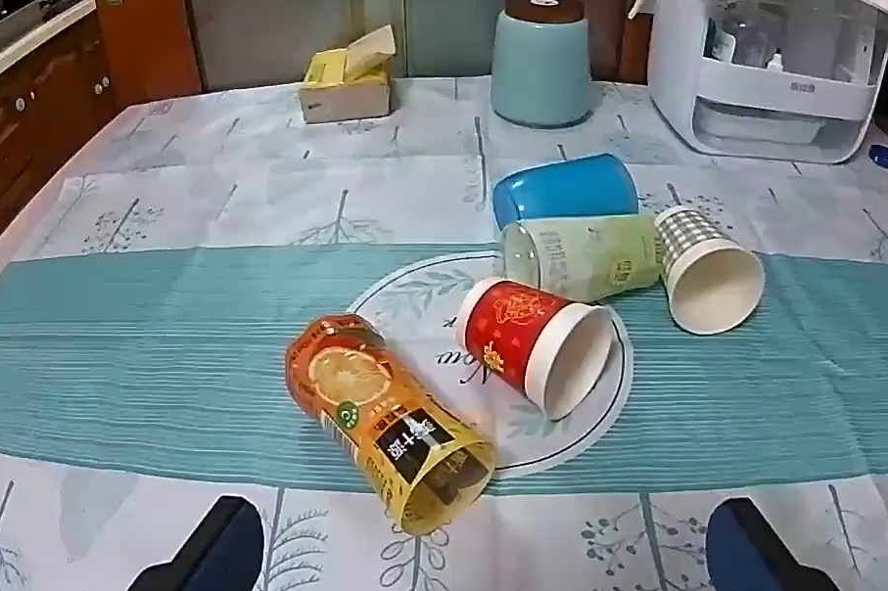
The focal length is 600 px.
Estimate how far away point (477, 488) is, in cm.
32.4
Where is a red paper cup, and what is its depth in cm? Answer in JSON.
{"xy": [545, 345], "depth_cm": 32.5}
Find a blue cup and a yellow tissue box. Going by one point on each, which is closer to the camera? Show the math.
Blue cup: pixel (565, 189), depth ~ 44.6 cm
Yellow tissue box: pixel (350, 76), depth ~ 62.5 cm
Depths: 44.6 < 62.5
Closer: blue cup
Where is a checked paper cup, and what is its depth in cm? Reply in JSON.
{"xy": [707, 269], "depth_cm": 39.5}
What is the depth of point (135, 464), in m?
0.332
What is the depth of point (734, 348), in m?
0.405
